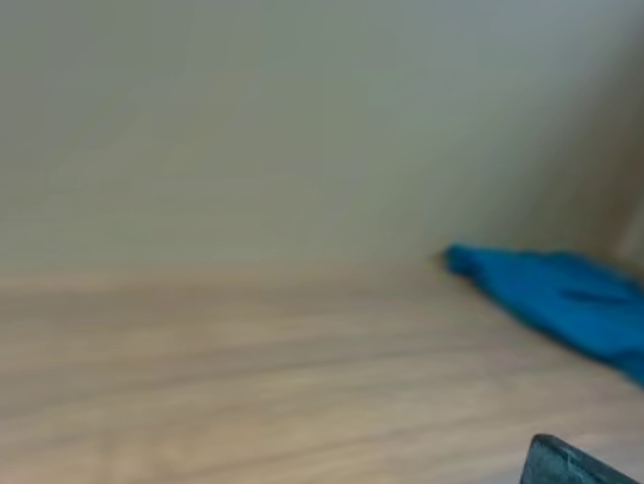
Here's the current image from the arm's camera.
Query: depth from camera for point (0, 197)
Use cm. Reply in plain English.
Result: The distance from the camera to point (0, 197) is 52.5 cm.
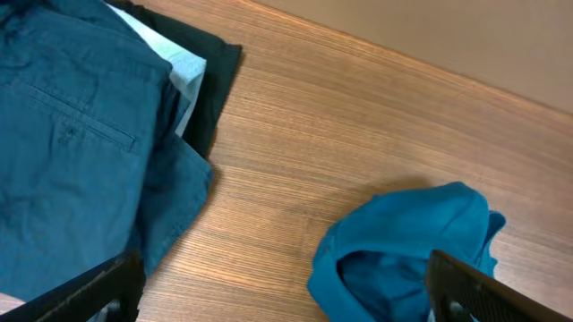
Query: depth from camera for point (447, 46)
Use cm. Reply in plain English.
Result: The distance from the camera to point (447, 46) is 41.5 cm.
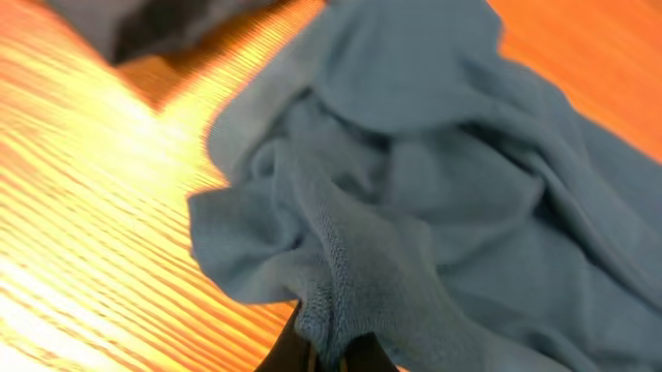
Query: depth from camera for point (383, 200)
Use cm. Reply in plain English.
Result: The distance from the camera to point (383, 200) is 24.3 cm.
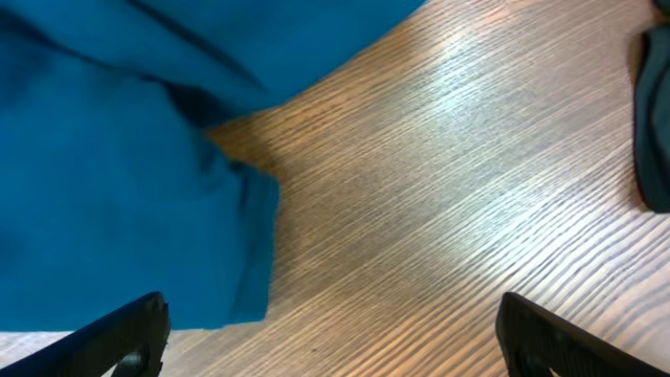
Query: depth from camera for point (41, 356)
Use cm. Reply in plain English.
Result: The distance from the camera to point (41, 356) is 6.0 cm.
